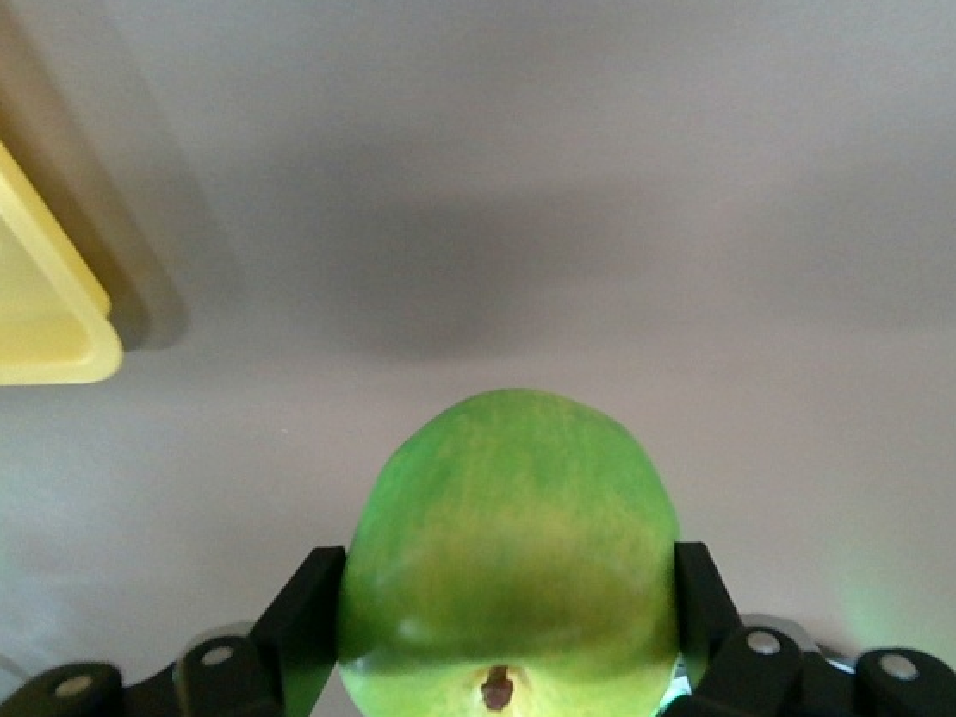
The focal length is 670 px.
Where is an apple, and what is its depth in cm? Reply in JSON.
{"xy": [509, 590], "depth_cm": 12.1}
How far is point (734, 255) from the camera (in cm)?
28.8
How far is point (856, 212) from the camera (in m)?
0.270
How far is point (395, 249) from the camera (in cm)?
30.4
